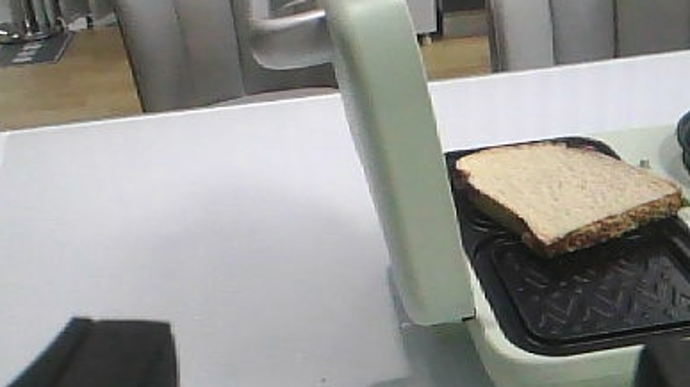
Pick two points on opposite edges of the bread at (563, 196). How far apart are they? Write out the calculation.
Physical size ≈ 12.2 cm
Opposite edges: (478, 206), (675, 185)
Size in the image = √((675 − 478)² + (206 − 185)²) = 198 px
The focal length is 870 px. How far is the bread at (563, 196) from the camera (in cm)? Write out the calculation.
Depth = focal length × physical size ÷ size in the image = 870 × 12.2 ÷ 198 = 53.6 cm
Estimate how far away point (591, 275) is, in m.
0.500
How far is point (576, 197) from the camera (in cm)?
54.6
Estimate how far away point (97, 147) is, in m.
0.838
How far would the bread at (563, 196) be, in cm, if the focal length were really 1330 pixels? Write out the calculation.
Depth = focal length × physical size ÷ size in the image = 1330 × 12.2 ÷ 198 = 81.9 cm
